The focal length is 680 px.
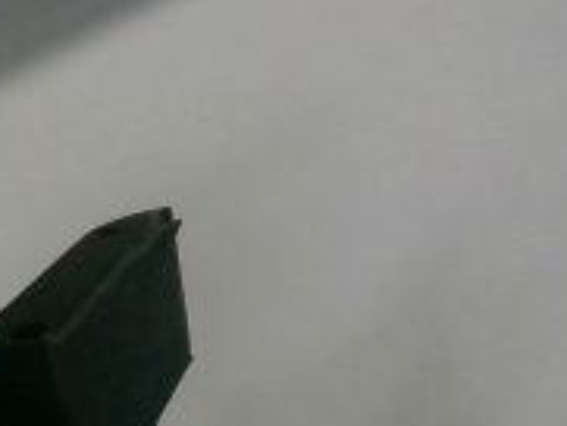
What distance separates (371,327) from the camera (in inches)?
7.07

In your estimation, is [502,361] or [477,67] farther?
[477,67]

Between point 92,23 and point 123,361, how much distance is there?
18.5 cm

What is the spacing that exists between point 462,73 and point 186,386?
13.9cm

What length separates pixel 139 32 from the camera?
246 mm

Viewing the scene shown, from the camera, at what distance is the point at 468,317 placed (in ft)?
0.590

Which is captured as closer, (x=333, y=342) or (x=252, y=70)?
(x=333, y=342)

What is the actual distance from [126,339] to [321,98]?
0.492ft

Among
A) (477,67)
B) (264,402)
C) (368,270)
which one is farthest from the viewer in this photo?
(477,67)

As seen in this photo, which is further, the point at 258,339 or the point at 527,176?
the point at 527,176

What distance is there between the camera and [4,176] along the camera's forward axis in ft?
0.697

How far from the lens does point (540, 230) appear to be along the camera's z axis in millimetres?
195

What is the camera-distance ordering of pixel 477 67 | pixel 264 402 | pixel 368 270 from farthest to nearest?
pixel 477 67 > pixel 368 270 > pixel 264 402

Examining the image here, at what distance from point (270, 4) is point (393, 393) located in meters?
0.150

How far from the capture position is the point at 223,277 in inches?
7.49

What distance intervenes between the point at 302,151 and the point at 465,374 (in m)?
0.085

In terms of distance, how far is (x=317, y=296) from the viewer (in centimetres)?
18.6

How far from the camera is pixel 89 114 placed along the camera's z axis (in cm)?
22.5

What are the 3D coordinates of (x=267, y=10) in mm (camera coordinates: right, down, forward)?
(-4, -71, 251)

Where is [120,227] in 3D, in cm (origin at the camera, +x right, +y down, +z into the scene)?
(-2.4, 0.2, 10.6)

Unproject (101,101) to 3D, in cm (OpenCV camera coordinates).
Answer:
(-5.6, -3.5, 22.9)

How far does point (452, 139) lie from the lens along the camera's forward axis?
0.709 ft

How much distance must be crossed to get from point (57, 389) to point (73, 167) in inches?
5.75
